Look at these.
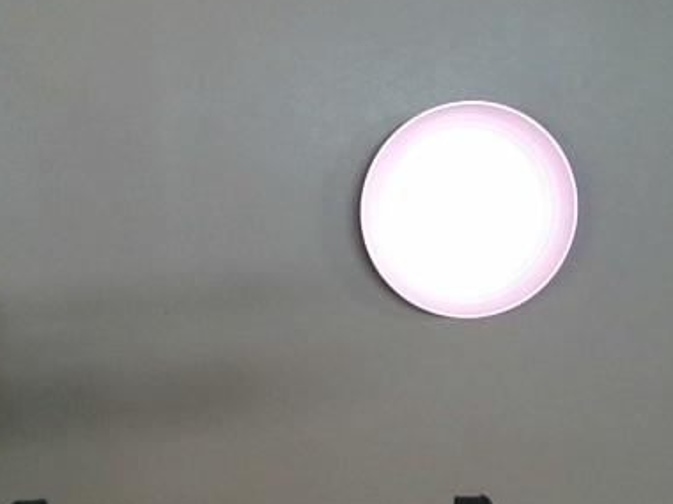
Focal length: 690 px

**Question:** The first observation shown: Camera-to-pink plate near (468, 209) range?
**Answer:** I'd say 0.644 m.

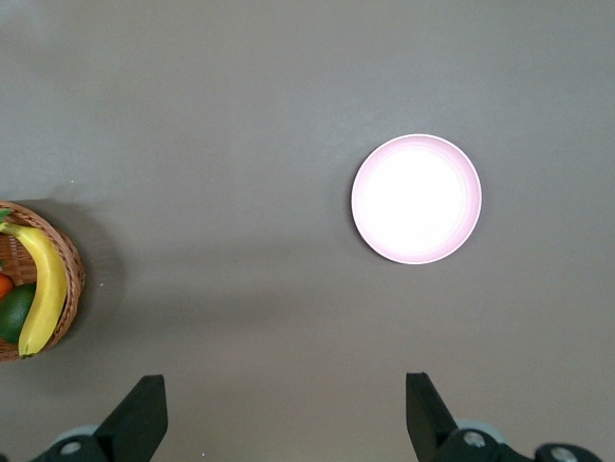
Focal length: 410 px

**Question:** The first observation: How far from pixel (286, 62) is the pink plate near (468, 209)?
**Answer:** roughly 0.216 m

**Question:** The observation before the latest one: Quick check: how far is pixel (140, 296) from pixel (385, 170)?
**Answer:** Just about 0.260 m.

